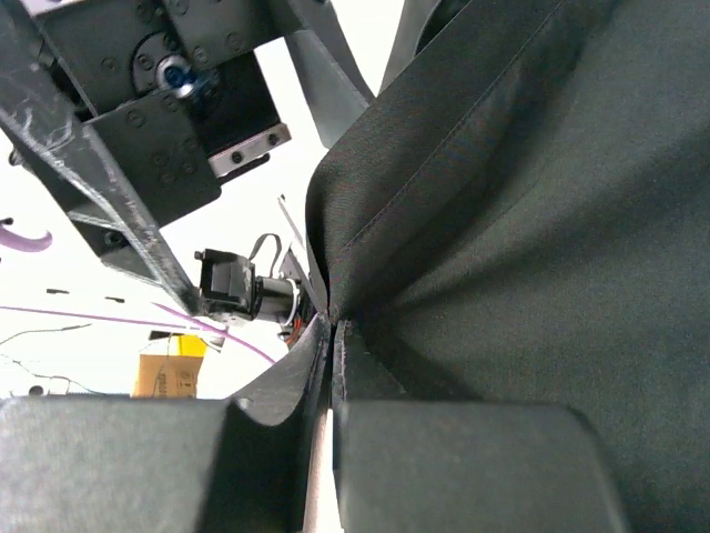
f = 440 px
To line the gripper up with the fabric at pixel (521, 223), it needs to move 6.5cm to the right.
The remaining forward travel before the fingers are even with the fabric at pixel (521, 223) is 3.0cm.
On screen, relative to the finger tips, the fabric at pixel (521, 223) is higher.
